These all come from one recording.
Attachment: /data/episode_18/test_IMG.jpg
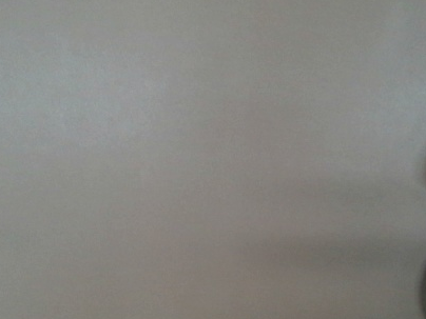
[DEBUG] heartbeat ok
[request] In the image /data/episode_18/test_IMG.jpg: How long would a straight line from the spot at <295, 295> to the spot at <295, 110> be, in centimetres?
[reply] about 27.7 centimetres
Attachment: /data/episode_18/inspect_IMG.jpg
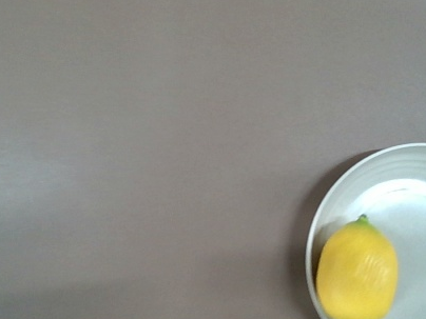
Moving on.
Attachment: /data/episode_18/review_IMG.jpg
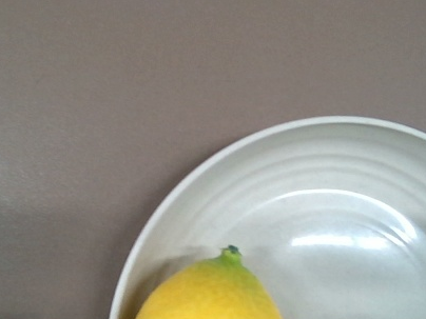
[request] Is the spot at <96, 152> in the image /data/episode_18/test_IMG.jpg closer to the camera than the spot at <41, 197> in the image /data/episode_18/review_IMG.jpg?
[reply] no
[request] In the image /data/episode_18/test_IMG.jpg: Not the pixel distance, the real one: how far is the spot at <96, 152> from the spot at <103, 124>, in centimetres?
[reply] about 4.1 centimetres
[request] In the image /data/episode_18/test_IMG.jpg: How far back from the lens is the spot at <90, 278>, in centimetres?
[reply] about 60.8 centimetres
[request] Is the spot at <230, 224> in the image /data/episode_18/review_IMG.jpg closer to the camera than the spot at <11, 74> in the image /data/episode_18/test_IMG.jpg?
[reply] yes
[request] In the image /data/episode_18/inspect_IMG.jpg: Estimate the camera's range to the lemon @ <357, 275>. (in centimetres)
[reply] about 30.1 centimetres
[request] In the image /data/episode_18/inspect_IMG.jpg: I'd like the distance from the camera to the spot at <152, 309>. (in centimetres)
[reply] about 35.2 centimetres
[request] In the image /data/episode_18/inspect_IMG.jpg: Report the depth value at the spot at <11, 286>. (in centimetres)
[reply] about 34.9 centimetres
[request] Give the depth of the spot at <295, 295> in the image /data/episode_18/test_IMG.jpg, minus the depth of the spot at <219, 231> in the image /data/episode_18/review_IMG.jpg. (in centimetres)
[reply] 42.6 centimetres
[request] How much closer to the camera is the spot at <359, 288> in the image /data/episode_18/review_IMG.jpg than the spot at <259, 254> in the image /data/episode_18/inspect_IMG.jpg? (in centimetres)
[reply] 17.5 centimetres
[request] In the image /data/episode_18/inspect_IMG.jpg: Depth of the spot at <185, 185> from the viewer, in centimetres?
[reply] about 36.0 centimetres
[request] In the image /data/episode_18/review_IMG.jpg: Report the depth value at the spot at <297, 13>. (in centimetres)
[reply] about 20.3 centimetres
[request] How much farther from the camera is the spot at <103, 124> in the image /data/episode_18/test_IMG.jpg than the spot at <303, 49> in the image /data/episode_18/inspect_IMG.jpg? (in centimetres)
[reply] 22.8 centimetres
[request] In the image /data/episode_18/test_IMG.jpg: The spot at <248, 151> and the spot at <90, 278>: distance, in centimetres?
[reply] about 30.7 centimetres
